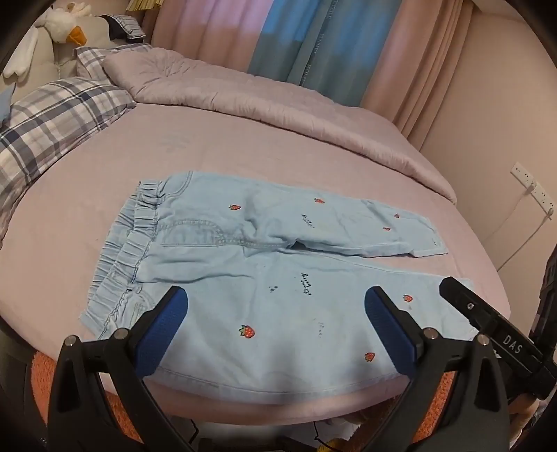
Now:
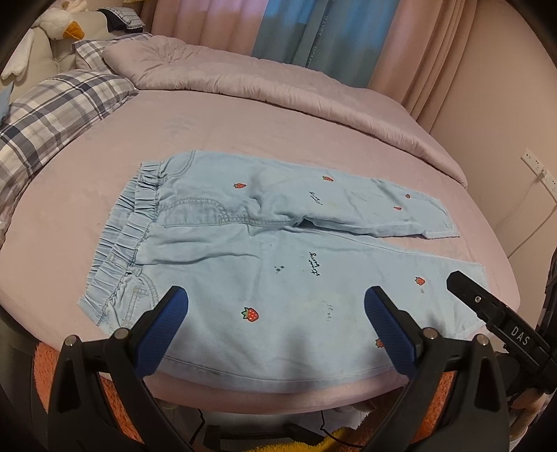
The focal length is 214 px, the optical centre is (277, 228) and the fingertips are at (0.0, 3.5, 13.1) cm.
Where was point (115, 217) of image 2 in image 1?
[114, 234]
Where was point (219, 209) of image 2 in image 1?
[216, 231]
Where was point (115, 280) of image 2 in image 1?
[116, 296]
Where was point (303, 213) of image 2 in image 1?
[295, 236]
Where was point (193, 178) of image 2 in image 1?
[190, 199]
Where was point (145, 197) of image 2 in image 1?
[144, 216]
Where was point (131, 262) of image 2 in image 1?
[131, 279]
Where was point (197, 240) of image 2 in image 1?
[196, 261]
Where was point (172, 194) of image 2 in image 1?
[170, 214]
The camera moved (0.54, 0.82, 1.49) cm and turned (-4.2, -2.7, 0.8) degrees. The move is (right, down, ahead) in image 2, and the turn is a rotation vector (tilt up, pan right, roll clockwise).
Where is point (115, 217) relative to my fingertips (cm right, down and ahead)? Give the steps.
In image 1: (114, 234)
Lens distortion: too large to triangulate
Depth by eye ≈ 21.5 cm
Right of the camera ≈ -20.7 cm
Down from the camera ≈ -1.3 cm
From the fingertips = (right, down, depth) - fingertips = (-20.7, -1.3, 21.5) - (0.0, 3.5, 13.1) = (-20.7, -4.8, 8.4) cm
Between the fingers? no
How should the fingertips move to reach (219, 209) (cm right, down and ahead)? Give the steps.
In image 1: (216, 231)
Lens distortion: small
Without the rotation = (216, 231) rotated by (4.2, 2.7, -0.8) degrees = (227, 216)
Disparity in x = 227 - 219 = 8 px, too small to triangulate
Depth by eye ≈ 27.0 cm
Right of the camera ≈ -7.5 cm
Down from the camera ≈ -2.4 cm
From the fingertips = (right, down, depth) - fingertips = (-7.5, -2.4, 27.0) - (0.0, 3.5, 13.1) = (-7.5, -5.9, 13.9) cm
Between the fingers? no
